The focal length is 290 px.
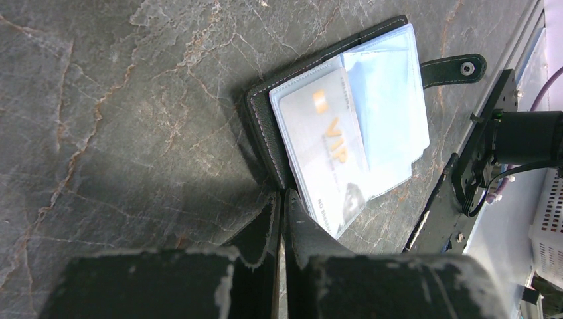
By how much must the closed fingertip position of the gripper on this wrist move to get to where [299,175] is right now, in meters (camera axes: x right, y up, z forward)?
(0.009, 0.011, 0.001)

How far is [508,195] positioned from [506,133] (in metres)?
0.189

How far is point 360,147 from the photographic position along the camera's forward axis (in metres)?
0.180

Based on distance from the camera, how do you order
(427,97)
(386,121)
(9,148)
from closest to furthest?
(9,148) < (386,121) < (427,97)

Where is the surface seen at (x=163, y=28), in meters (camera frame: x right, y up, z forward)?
(-0.047, 0.051, 0.110)

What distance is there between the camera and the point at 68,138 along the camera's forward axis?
95 millimetres

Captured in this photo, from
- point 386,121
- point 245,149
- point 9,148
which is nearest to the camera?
point 9,148

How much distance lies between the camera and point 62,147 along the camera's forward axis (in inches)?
3.72

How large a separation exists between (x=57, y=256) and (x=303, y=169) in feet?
0.350

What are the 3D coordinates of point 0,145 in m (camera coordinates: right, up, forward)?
(-0.085, 0.004, 0.085)

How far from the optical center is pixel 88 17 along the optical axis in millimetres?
95

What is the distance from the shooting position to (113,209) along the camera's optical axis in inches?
4.16

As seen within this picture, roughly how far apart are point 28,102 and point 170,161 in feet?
0.155

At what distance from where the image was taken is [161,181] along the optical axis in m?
0.116

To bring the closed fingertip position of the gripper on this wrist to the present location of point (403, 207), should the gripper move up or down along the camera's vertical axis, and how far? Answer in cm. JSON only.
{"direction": "down", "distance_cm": 2.2}

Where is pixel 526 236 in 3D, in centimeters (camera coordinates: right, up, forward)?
(48.0, -15.2, 56.6)

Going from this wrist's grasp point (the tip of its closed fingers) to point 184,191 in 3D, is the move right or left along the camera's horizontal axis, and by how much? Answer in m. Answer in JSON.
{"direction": "left", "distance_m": 0.041}

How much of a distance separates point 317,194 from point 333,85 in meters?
0.062

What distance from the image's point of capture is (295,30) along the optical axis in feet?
0.493

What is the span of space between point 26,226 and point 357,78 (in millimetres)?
166

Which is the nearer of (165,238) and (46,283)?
(46,283)

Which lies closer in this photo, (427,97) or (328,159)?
(328,159)

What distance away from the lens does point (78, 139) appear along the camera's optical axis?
3.81 inches

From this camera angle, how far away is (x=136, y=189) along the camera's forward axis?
0.110 meters

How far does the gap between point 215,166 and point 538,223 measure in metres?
0.699

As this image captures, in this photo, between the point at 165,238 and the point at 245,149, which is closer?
the point at 165,238

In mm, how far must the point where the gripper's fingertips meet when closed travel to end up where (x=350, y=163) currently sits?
52
